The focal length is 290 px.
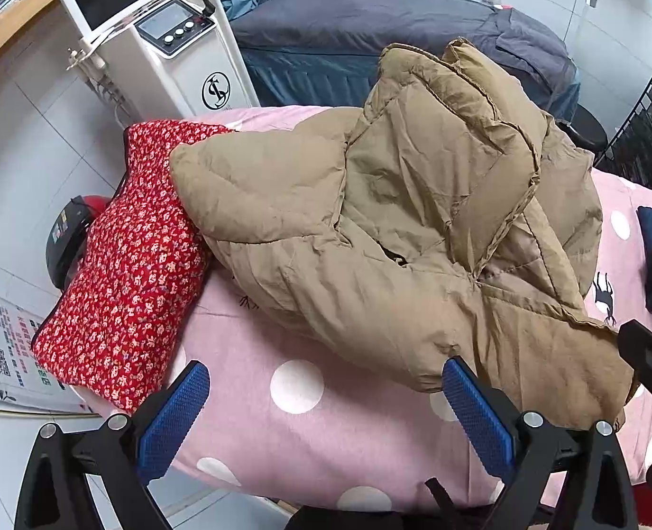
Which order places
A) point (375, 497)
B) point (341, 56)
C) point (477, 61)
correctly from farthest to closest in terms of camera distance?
point (341, 56), point (375, 497), point (477, 61)

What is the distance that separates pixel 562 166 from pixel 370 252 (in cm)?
24.3

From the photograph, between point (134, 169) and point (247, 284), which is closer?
point (247, 284)

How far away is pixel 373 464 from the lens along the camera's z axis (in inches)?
11.44

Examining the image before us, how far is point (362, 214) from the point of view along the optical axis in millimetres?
285

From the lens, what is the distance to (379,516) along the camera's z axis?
0.256 metres

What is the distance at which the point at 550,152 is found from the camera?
23.5 cm

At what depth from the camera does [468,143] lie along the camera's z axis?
0.641 feet

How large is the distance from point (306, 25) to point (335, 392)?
1202 mm

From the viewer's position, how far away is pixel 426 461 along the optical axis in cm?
28.0

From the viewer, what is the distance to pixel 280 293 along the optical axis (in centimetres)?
22.8

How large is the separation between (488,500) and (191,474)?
42.4 cm

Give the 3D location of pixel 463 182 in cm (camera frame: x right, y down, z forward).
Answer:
(10.6, -6.4, 20.1)

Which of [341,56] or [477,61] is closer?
[477,61]

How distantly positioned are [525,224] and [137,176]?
0.568 meters

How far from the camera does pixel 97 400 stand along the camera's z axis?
0.349m

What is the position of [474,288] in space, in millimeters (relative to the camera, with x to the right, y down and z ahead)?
(106, 16, 189)

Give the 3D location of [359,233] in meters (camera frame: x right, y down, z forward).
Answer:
(0.028, -0.026, 0.239)

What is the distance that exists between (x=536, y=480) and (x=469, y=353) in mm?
132

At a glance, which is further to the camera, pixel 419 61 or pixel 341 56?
pixel 341 56

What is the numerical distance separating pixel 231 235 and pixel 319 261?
106 millimetres

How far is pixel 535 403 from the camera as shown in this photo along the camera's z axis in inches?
4.96

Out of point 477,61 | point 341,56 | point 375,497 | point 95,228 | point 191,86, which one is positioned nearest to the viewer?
point 477,61
